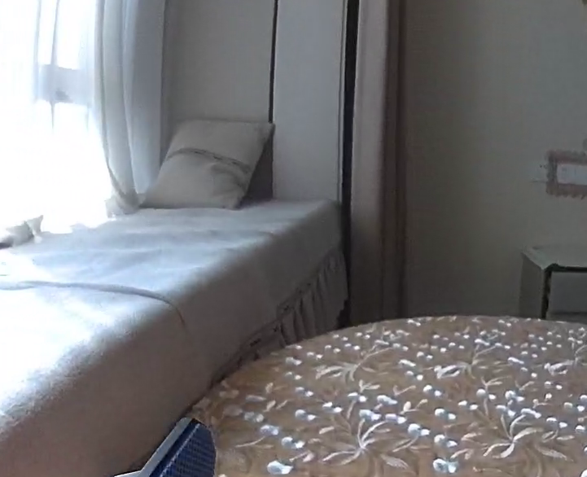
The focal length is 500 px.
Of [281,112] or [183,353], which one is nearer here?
[183,353]

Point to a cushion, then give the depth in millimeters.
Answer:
[206, 164], 1612 millimeters

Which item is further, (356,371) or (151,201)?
(151,201)

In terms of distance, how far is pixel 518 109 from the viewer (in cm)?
185.8

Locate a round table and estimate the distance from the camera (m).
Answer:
[491,396], 0.513 m

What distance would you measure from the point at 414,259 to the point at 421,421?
5.321ft

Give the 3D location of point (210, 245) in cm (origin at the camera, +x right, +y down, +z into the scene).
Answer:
(-14.6, 1.0, 86.9)

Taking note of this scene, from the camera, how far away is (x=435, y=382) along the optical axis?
0.55 m

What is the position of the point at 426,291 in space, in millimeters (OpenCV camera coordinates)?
(558, 221, 2057)

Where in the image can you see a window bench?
(101,314)

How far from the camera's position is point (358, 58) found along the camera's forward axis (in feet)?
5.08

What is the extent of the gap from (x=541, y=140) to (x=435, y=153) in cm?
44.6

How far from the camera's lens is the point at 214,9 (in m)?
1.73

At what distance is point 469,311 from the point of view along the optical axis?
202.7 cm

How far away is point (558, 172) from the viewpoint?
1858mm

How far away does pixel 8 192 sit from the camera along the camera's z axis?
114.8 cm

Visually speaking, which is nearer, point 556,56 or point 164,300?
point 164,300

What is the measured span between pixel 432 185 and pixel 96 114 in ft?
4.31

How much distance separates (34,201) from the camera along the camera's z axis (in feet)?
4.06

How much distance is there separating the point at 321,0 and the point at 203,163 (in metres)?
0.68
